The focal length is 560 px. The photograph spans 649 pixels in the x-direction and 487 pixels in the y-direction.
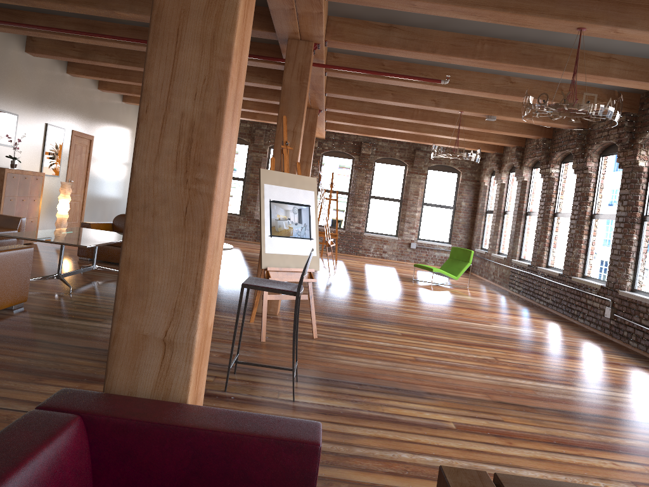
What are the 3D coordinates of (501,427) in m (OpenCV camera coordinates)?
(1.17, 1.39, 3.71)

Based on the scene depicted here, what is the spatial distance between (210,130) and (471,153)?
24.9 ft

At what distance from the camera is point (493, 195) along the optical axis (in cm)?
1468

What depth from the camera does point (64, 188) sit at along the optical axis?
9.86m

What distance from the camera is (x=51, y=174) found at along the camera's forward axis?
10524mm

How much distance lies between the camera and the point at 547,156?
10.7m

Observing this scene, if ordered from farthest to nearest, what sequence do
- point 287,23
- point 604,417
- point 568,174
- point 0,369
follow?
point 568,174 → point 287,23 → point 604,417 → point 0,369

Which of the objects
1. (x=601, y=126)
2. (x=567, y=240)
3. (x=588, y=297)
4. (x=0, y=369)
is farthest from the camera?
(x=567, y=240)

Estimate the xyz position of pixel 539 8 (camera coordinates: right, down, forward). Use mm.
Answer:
(1827, -1774, 4768)

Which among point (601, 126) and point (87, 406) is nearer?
point (87, 406)

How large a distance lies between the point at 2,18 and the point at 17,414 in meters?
6.67

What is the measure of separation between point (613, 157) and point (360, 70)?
4.45 meters

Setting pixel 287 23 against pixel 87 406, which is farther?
pixel 287 23

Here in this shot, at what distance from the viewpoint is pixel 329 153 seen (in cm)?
1563

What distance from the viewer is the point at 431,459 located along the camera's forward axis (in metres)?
3.07

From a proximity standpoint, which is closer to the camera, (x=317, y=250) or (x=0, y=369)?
(x=0, y=369)

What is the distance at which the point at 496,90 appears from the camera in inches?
303

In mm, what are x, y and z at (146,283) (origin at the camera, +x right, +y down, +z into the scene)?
(-597, 219, 1878)

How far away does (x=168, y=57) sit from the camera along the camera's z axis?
186 cm

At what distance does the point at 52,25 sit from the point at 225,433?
7.67 metres

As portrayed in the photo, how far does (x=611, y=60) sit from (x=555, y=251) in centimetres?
481

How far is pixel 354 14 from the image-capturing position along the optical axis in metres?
6.10

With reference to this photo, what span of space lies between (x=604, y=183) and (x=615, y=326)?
241cm
